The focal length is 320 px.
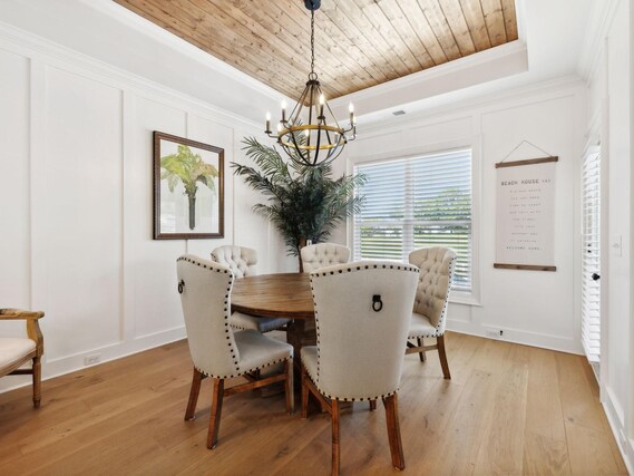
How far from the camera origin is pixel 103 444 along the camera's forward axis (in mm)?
1724

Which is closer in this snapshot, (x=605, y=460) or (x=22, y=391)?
(x=605, y=460)

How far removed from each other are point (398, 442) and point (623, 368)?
1.30 m

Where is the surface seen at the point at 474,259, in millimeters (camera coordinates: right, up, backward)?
(1779, -242, -3696)

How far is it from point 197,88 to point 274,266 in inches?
98.5

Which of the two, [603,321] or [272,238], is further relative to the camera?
[272,238]

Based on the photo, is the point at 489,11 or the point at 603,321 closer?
the point at 603,321

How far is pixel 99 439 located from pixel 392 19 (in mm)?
3584

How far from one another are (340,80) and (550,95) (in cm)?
214

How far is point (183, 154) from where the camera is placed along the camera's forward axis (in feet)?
11.3

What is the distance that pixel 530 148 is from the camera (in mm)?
3344

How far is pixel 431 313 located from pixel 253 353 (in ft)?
4.83

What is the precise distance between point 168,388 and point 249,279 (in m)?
1.05

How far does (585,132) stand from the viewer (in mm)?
3014

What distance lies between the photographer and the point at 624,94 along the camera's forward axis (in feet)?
5.80

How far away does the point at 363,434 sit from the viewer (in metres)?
1.84

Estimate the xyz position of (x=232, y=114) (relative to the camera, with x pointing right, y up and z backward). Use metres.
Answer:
(-1.08, 1.56, -4.00)

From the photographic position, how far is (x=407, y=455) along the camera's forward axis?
167 cm

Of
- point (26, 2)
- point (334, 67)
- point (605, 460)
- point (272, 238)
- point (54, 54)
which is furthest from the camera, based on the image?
point (272, 238)

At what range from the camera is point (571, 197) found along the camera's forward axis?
10.4ft

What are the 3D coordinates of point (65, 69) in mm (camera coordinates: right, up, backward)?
(-2078, 1386, -2552)

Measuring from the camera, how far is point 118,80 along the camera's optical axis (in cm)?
290

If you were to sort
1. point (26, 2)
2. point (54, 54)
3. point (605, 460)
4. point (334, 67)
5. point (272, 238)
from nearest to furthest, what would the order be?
1. point (605, 460)
2. point (26, 2)
3. point (54, 54)
4. point (334, 67)
5. point (272, 238)
